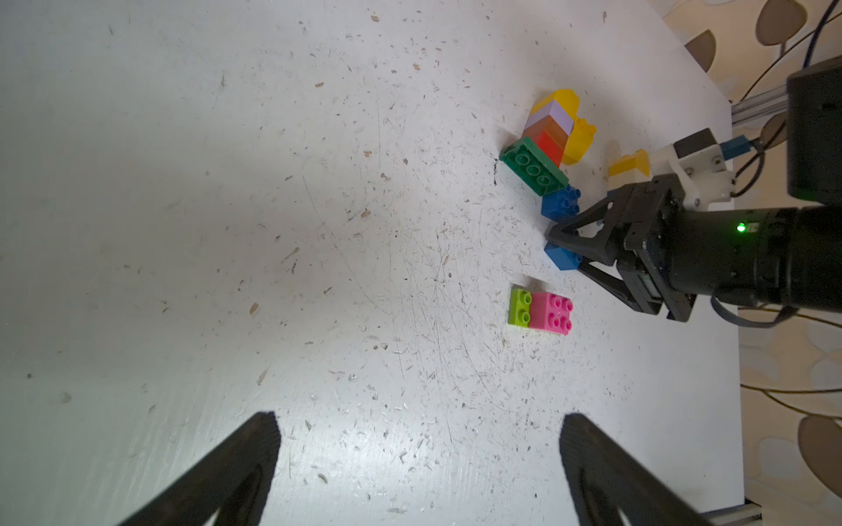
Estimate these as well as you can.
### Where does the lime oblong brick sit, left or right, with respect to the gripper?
Right.

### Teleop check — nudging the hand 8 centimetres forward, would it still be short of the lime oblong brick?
Yes.

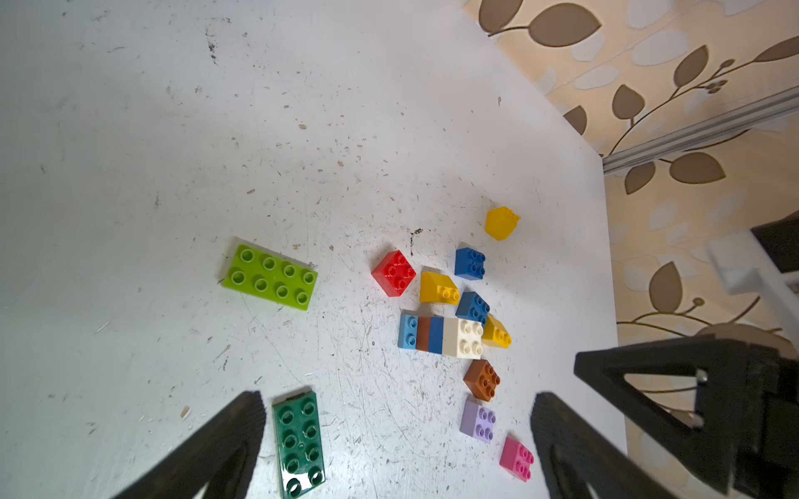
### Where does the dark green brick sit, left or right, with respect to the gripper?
Left.

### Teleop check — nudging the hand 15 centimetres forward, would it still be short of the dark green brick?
No.

